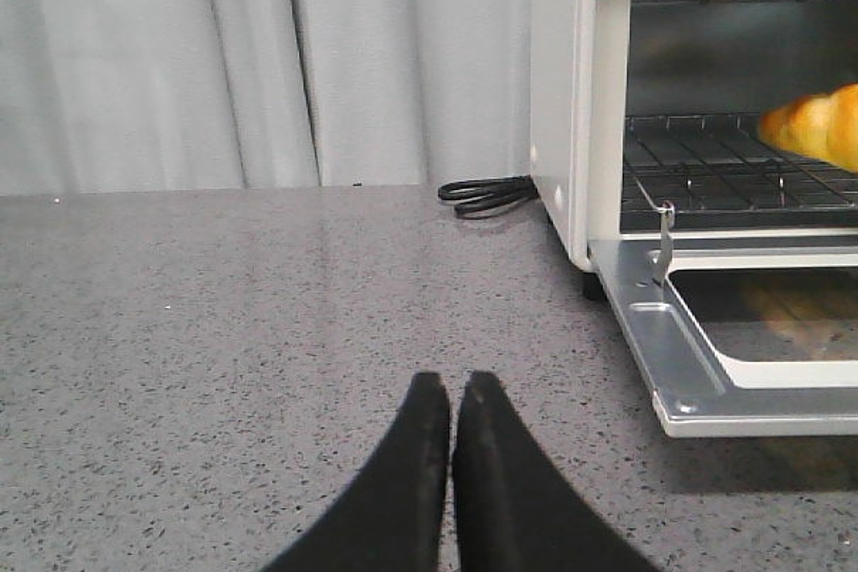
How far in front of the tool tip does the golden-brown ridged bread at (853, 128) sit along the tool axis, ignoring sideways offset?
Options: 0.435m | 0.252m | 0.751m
0.252m
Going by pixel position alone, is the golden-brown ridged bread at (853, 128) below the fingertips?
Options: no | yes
no
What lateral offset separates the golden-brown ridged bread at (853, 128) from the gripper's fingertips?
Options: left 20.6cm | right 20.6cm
right 20.6cm
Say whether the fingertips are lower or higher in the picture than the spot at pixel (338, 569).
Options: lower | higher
higher
